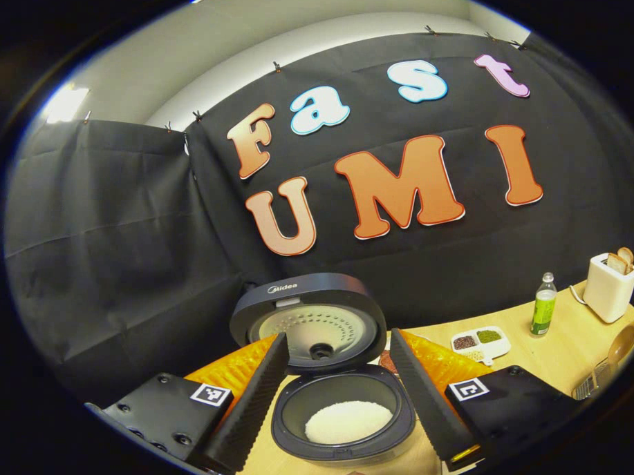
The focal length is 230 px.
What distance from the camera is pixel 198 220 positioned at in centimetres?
95.8

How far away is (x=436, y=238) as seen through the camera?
57.6 cm

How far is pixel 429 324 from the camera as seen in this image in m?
0.630

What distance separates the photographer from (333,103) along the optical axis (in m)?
0.648

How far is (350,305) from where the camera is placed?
0.257 metres

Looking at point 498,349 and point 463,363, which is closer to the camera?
point 463,363

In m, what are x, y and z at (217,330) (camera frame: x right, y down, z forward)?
(-0.444, 0.457, 0.821)

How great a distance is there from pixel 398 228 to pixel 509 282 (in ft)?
1.396

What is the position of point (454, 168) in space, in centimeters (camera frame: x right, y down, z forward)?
(38.5, -22.7, 51.0)

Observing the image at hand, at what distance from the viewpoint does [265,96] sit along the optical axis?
777mm

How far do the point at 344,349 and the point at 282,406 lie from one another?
0.598ft

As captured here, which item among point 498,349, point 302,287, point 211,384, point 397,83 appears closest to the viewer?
point 211,384

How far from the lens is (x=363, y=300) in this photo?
0.252m

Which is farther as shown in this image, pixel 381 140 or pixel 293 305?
pixel 381 140

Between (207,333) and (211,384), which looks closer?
(211,384)

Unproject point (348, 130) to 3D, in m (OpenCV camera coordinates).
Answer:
(0.098, -0.400, 0.640)

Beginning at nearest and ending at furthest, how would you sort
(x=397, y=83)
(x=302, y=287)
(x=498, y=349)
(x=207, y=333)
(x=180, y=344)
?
(x=302, y=287), (x=498, y=349), (x=397, y=83), (x=180, y=344), (x=207, y=333)

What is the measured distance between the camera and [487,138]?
0.437 meters

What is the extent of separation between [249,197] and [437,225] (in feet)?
2.393

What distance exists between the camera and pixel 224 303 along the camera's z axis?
92.1 cm

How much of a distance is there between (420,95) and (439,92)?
0.218 ft

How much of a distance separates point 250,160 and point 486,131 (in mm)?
879

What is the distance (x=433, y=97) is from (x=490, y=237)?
20.29 inches
